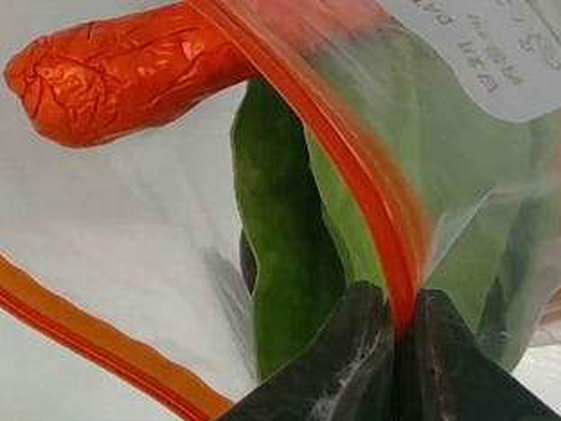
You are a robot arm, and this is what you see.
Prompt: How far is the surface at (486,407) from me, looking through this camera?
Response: About 3.3 in.

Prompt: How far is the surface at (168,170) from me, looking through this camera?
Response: About 17.7 in.

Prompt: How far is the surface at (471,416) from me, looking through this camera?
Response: About 3.2 in.

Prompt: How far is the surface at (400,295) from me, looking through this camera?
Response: About 4.8 in.

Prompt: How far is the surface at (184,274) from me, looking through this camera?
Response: About 17.4 in.

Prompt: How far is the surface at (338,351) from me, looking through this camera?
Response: About 4.2 in.

